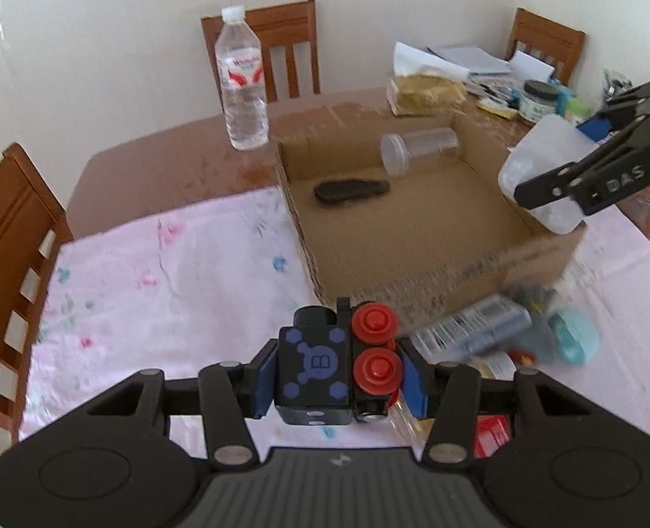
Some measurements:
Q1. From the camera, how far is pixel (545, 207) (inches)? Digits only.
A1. 7.4

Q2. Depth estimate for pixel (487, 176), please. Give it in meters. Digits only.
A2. 0.408

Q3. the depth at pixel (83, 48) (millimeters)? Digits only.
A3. 871

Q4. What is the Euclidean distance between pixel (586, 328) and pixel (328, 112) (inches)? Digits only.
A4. 20.6

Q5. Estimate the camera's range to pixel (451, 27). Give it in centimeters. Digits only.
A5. 120.4

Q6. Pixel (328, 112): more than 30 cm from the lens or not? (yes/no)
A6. Yes.

